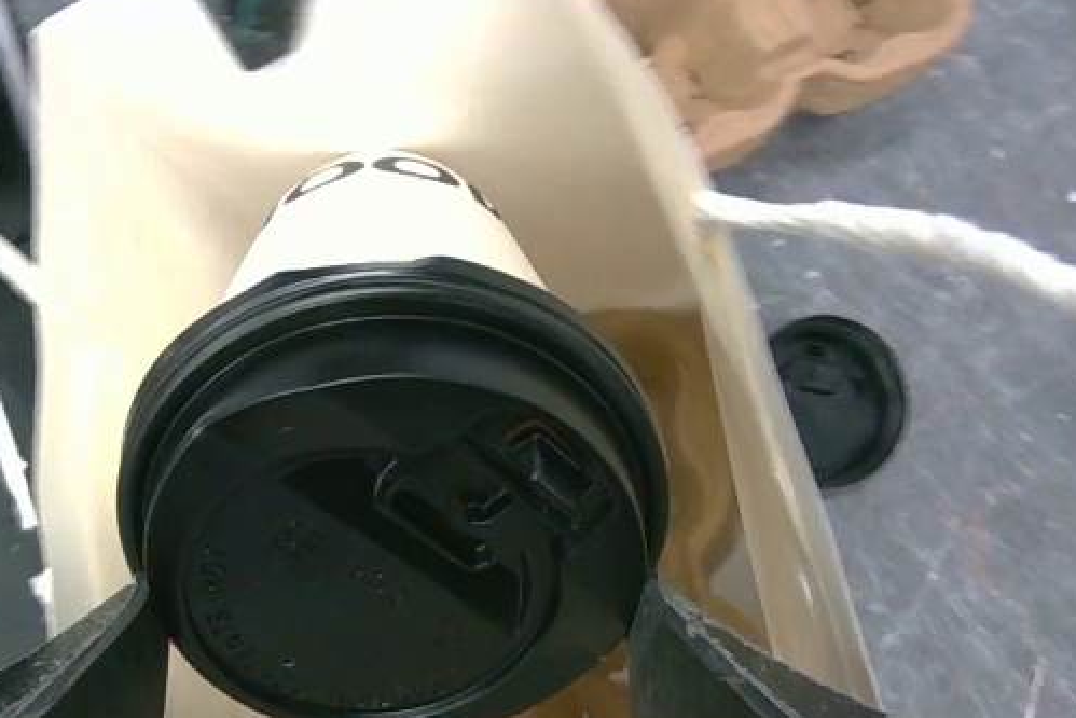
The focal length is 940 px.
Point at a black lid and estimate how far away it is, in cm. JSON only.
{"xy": [393, 490], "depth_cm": 13.3}
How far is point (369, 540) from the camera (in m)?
0.14
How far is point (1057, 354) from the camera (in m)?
0.53
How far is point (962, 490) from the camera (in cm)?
51.5
